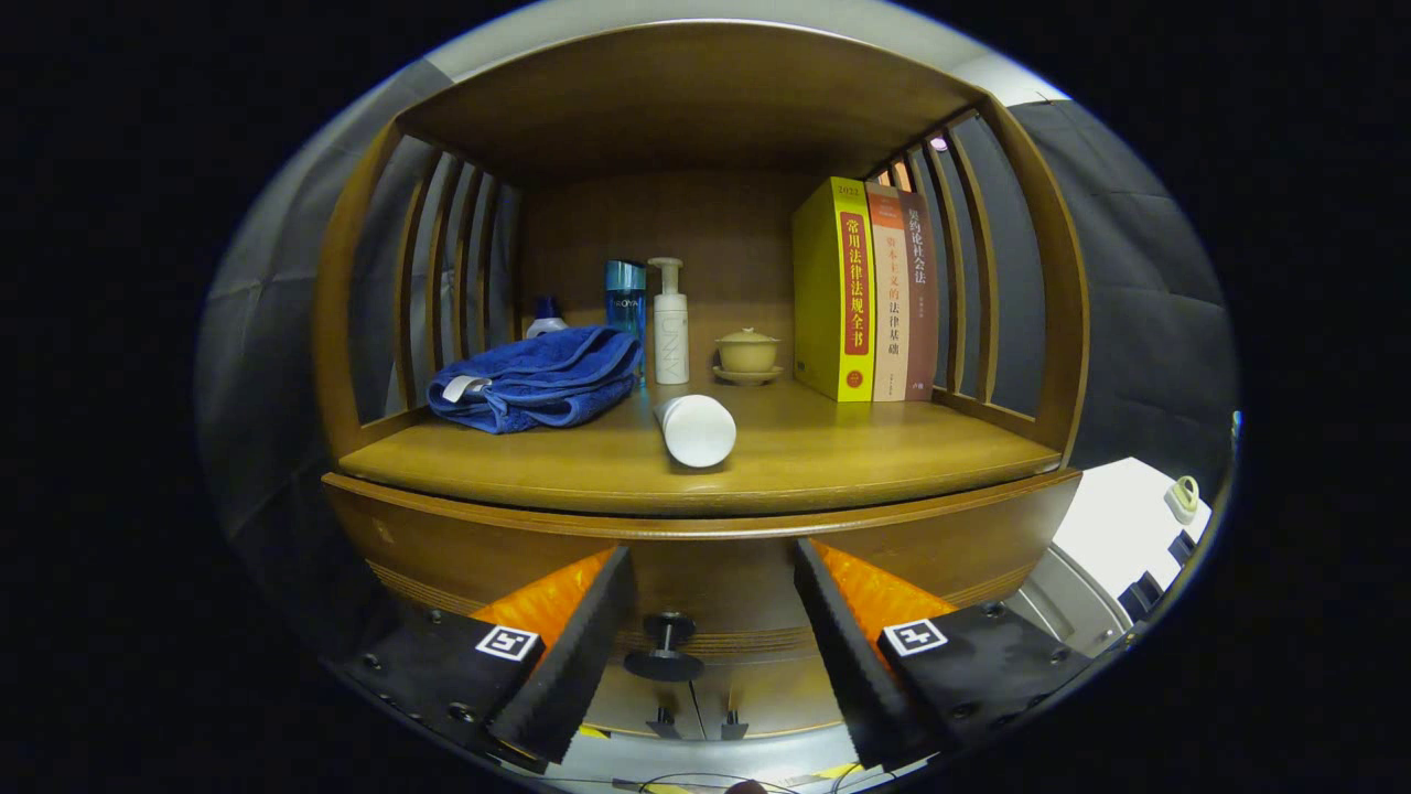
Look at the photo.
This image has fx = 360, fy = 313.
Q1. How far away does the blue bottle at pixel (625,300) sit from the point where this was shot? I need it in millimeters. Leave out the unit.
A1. 414

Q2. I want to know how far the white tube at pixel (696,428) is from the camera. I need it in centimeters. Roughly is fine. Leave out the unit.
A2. 18

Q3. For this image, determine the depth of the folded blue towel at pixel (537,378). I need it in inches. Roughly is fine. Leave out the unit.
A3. 10

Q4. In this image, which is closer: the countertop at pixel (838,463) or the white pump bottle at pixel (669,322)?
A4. countertop

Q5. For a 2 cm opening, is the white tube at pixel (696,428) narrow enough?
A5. nope

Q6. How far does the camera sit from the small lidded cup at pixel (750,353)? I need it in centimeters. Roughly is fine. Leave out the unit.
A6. 42

